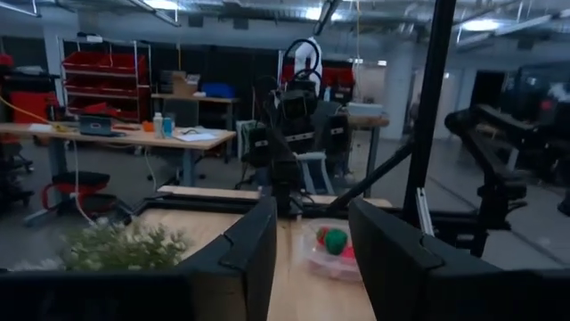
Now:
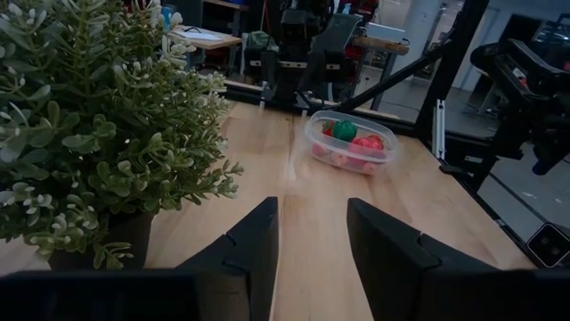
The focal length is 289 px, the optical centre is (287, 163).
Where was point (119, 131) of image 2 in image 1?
out of view
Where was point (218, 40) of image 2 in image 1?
[215, 138]
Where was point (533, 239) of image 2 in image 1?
out of view
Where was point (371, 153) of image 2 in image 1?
hidden
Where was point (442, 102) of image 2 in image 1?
[422, 189]
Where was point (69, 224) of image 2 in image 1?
out of view
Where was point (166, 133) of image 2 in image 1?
out of view
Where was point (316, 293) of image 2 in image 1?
out of view
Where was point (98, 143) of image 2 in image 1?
out of view
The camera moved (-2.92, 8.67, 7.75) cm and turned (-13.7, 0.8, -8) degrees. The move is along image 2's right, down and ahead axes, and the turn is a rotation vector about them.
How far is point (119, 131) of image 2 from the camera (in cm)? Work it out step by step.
Same point in image 1: out of view, so can't triangulate
Depth ≈ 15.2 cm
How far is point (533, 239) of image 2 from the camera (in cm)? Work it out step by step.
Same point in image 1: out of view, so can't triangulate
Depth ≈ 40.0 cm
